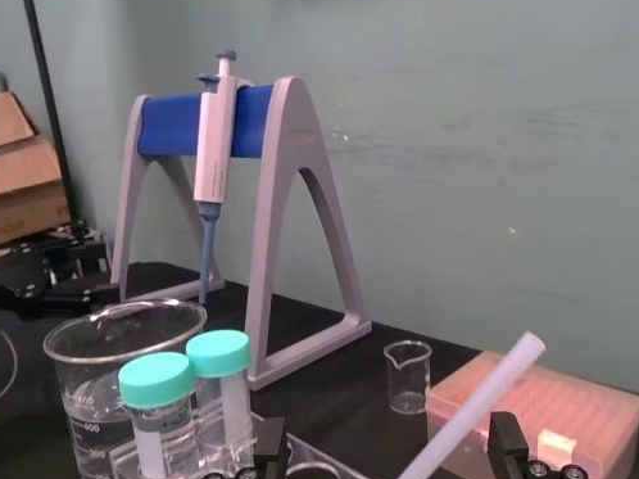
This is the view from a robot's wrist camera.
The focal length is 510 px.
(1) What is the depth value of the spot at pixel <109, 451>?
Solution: 0.293 metres or so.
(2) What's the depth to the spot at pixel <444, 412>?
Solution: The camera is 0.325 metres from the spot at pixel <444, 412>.
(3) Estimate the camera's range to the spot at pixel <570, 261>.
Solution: Its depth is about 0.673 metres.
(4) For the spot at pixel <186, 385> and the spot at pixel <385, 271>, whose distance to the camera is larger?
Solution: The spot at pixel <385, 271> is farther.
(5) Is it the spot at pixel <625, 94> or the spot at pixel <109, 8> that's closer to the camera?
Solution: The spot at pixel <625, 94> is in front.
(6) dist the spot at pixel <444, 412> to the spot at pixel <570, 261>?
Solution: roughly 0.445 metres
